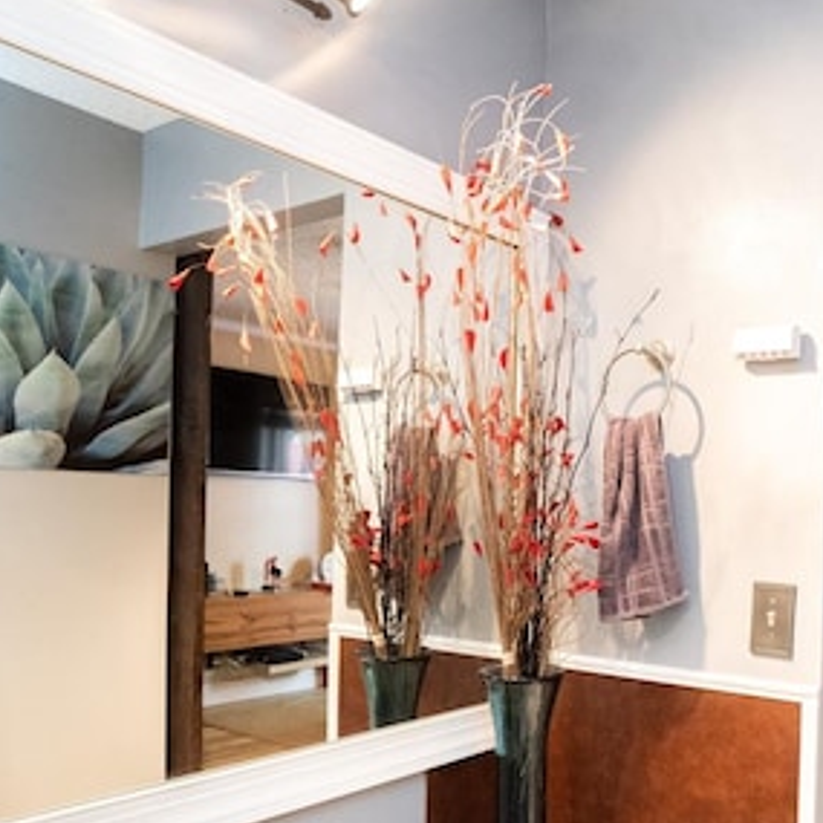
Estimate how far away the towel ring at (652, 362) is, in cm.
178.3
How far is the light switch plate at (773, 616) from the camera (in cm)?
164.9
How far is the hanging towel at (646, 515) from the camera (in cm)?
171.6
